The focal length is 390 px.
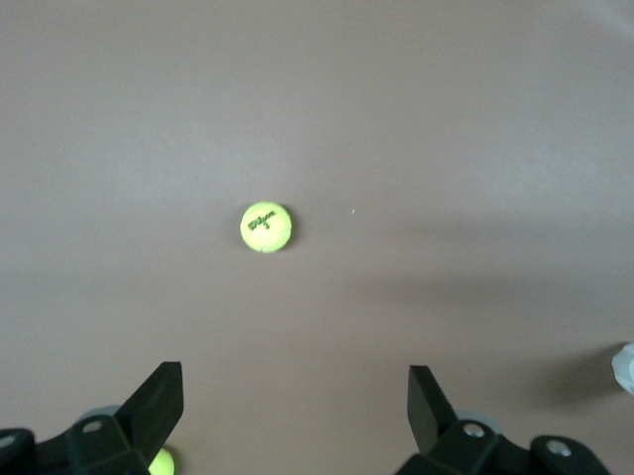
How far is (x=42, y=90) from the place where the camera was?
0.557 meters

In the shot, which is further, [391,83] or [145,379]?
[145,379]

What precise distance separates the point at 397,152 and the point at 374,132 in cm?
4.4

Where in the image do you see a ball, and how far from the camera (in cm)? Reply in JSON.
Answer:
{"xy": [264, 226], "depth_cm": 50.1}

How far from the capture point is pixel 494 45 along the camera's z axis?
1.716ft

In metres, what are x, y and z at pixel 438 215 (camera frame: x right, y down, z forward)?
(0.170, -0.038, 0.552)

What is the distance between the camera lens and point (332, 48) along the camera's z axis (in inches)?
20.98

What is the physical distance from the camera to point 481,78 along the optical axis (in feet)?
1.735

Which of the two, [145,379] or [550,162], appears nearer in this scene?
[550,162]

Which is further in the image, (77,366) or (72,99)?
(77,366)

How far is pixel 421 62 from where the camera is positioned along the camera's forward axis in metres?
0.530

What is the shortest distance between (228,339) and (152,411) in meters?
0.480

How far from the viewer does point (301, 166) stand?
1.814 feet

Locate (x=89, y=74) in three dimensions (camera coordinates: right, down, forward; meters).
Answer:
(-0.334, -0.242, 0.551)

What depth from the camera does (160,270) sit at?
1.903 feet

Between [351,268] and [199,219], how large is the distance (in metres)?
0.236

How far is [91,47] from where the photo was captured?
547 mm

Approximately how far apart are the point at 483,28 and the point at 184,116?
1.429 ft
